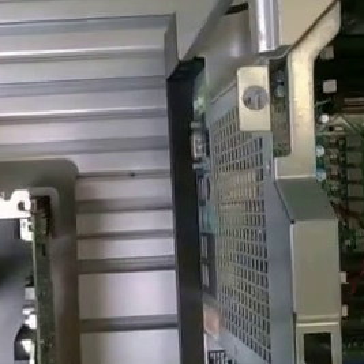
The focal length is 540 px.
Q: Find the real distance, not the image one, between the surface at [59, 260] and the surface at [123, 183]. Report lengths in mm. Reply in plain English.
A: Roughly 67 mm.
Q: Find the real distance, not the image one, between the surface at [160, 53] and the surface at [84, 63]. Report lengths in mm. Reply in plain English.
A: Roughly 50 mm.
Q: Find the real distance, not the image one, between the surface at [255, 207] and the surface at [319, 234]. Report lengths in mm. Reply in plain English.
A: Roughly 42 mm.
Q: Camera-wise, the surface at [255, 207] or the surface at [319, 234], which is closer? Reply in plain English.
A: The nearer one is the surface at [319, 234].
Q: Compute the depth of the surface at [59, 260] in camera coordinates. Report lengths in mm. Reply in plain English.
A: Approximately 340 mm.
